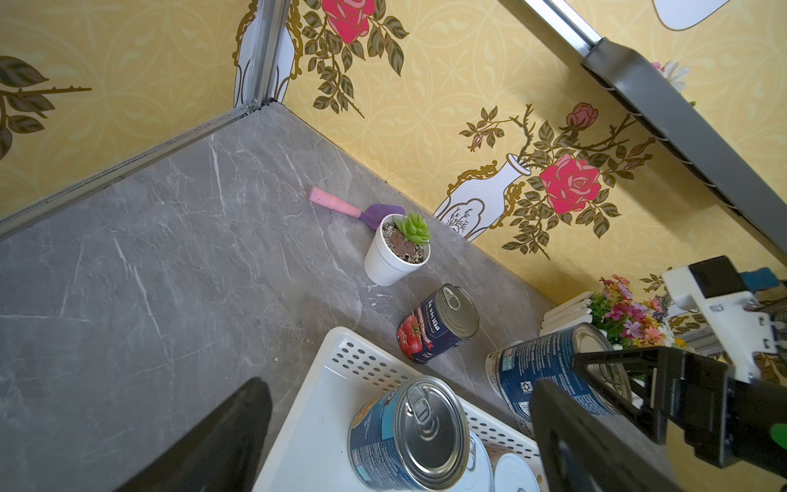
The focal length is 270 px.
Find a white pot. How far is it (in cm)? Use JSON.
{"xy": [386, 267], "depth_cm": 42.2}
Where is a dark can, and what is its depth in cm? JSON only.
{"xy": [441, 323], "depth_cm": 35.0}
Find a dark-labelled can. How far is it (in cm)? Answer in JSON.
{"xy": [408, 429], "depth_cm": 24.8}
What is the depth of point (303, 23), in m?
0.515
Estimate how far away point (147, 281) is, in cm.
30.3
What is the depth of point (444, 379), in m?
0.430
